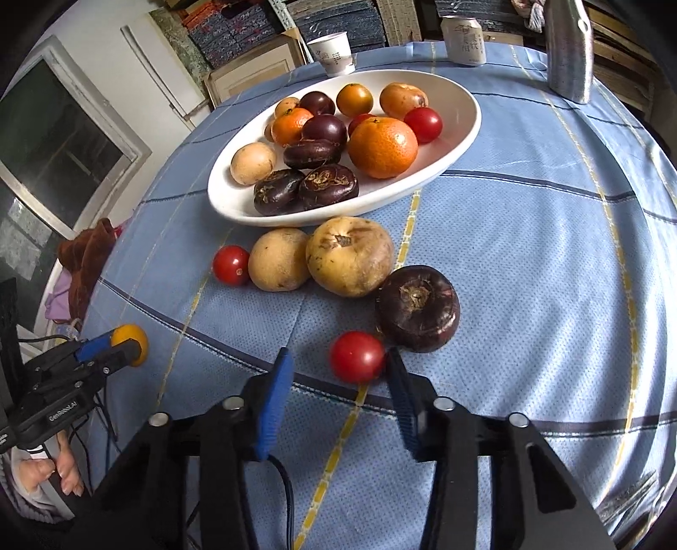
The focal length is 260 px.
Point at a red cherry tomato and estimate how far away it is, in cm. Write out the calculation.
Pixel: (356, 356)
Endpoints: (329, 349), (383, 365)
Size in the image = sqrt((383 - 329)**2 + (365 - 349)**2) = 56 px
True size ~ 2.6 cm
Depth = focal length * true size / size in the image = 260 * 2.6 / 56 = 12.1 cm
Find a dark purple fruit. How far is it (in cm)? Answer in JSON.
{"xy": [418, 307], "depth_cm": 11.4}
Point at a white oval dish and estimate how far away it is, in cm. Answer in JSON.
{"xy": [465, 123], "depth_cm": 14.8}
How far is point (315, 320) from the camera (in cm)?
15.2
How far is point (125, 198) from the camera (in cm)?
88.9
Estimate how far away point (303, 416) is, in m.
0.128
